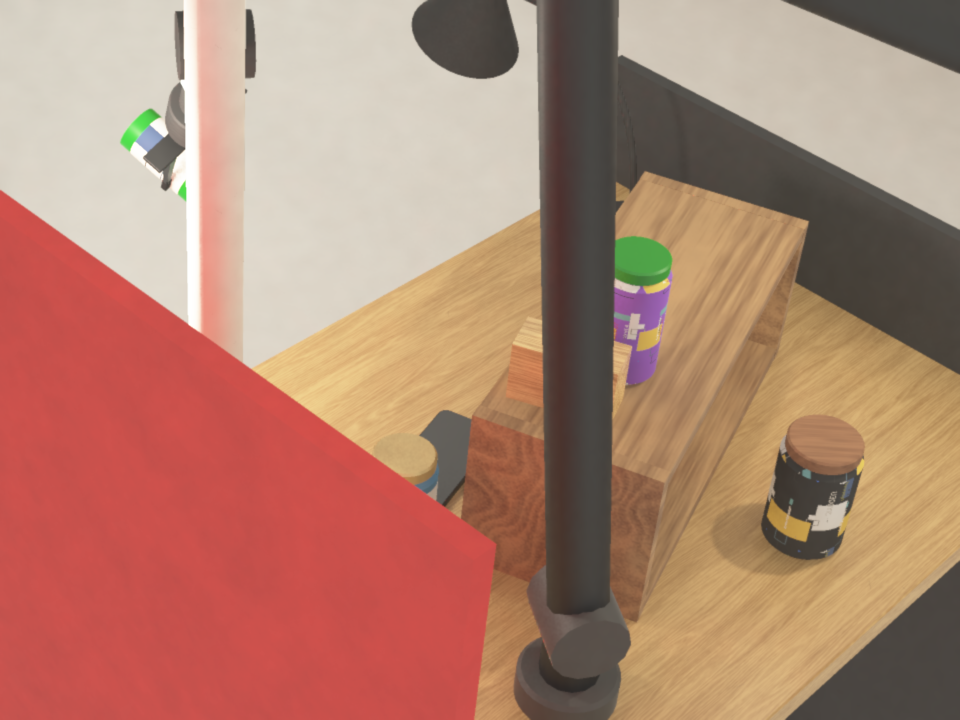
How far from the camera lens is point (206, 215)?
1620 mm

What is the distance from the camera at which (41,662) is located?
1.62 meters

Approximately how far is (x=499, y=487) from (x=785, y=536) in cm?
30.8

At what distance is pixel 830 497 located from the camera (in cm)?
183.8

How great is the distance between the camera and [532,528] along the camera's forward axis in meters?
1.80

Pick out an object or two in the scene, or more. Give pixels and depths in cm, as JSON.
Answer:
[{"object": "jar", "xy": [813, 487], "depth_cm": 183.1}]

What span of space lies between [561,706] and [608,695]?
0.150ft

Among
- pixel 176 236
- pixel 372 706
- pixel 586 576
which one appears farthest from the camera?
pixel 176 236

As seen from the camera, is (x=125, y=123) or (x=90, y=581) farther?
(x=125, y=123)

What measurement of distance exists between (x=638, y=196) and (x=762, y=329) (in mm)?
218

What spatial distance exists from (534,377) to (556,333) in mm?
322

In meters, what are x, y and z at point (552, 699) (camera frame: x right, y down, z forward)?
(0.065, 0.303, 1.681)

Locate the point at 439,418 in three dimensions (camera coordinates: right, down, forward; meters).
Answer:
(-0.043, 0.062, 2.008)

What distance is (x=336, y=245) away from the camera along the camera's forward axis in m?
3.42

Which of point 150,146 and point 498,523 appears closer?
point 498,523

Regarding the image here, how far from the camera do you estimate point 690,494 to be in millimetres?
1935

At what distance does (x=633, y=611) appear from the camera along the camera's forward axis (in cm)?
180.5

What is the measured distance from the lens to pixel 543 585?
166.4 cm
